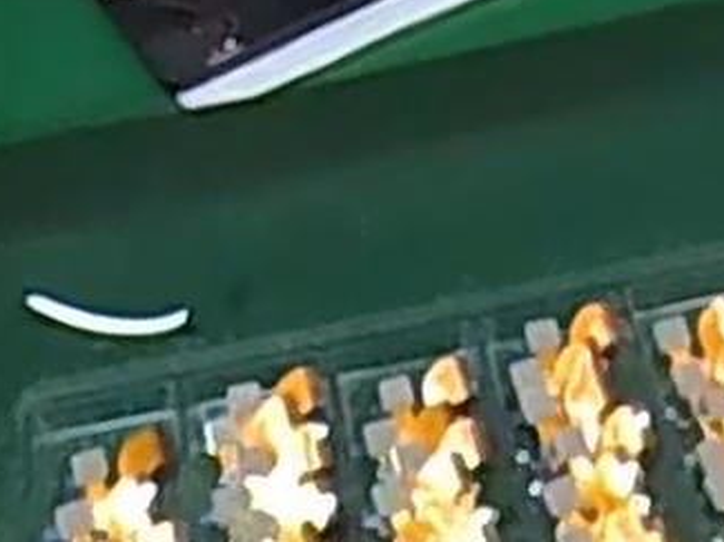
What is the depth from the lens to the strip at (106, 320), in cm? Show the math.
Edge pixels: (25, 306), (188, 322)
Physical span across the line of sight ≈ 4.7 cm
Apparent span = √((188 - 25)² + (322 - 306)²) = 164 px
Focal length ≈ 1710 px
Depth = focal length · physical span / apparent span = 1710 · 4.7 / 164 = 49.0 cm
